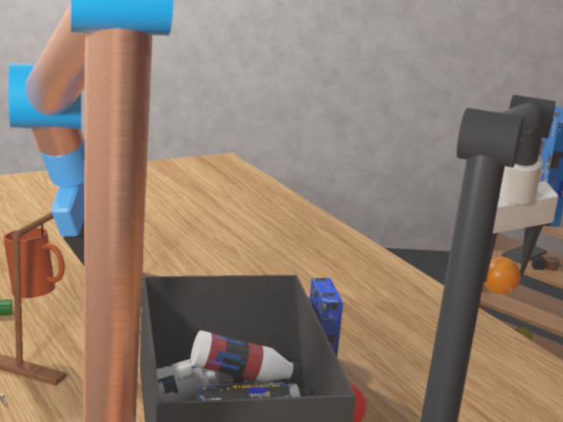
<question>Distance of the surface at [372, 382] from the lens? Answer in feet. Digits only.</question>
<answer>5.2</answer>
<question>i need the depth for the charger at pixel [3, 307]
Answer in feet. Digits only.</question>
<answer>5.6</answer>
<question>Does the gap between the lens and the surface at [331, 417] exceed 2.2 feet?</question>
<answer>Yes</answer>
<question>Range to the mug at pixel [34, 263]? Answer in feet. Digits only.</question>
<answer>5.0</answer>
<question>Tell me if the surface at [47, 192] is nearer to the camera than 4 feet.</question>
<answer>No</answer>
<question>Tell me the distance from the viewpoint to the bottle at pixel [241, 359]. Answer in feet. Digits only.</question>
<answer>4.6</answer>
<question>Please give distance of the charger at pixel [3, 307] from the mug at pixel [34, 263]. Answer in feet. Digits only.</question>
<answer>0.7</answer>
